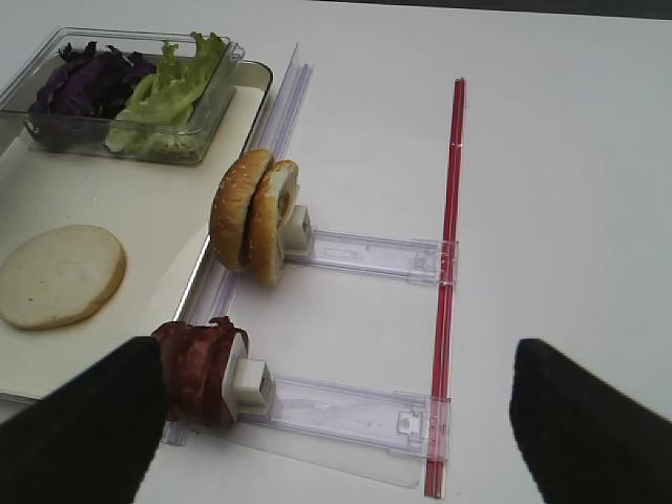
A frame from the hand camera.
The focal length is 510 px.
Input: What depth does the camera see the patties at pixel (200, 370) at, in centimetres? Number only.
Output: 29.0
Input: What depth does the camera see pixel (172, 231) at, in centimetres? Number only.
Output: 42.5
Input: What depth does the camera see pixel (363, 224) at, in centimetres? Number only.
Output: 42.5
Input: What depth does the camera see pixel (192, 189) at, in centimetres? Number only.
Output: 45.3
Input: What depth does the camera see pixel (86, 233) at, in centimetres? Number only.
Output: 40.4
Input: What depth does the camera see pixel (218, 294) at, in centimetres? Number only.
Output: 39.0
